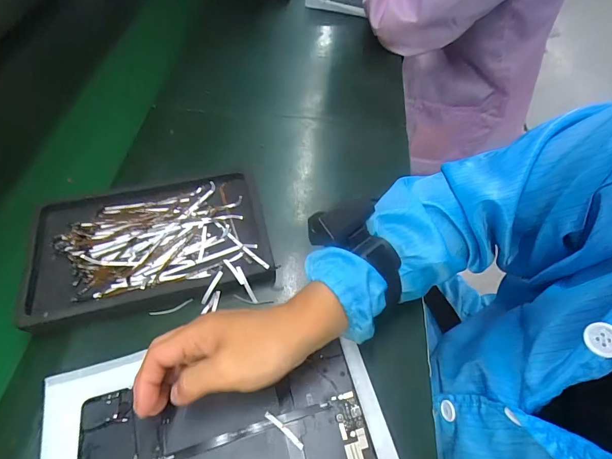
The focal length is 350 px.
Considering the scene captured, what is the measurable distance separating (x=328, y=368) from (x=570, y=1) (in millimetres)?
781

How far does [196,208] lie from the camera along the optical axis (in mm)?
424

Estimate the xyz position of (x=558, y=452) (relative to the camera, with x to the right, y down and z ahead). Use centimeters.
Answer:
(15.8, 14.0, 21.0)

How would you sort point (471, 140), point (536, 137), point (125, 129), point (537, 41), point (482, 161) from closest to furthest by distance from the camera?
point (536, 137) < point (482, 161) < point (537, 41) < point (471, 140) < point (125, 129)

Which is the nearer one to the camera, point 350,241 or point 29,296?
point 350,241

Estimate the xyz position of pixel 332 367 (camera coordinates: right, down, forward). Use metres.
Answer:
(0.027, 0.133, 0.337)

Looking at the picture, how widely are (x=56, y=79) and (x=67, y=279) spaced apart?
3.404ft

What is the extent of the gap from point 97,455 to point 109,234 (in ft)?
0.706

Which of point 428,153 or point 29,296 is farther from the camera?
point 428,153

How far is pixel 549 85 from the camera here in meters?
0.765

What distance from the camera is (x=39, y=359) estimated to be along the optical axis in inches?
13.58

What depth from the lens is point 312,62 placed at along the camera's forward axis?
721 millimetres

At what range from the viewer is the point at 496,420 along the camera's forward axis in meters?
0.285

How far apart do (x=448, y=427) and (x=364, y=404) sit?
0.097m

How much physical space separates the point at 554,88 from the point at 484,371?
738mm

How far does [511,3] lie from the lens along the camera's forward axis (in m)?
0.634

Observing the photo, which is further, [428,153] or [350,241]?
[428,153]

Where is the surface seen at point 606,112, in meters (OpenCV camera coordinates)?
(0.234, -0.091, 0.262)

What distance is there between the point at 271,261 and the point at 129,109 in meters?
1.092

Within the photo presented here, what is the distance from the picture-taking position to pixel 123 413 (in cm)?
31.8

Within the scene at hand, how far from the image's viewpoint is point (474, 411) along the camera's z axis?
0.310 meters

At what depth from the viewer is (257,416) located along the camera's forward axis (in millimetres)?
313

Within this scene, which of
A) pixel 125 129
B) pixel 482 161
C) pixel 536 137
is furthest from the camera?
pixel 125 129
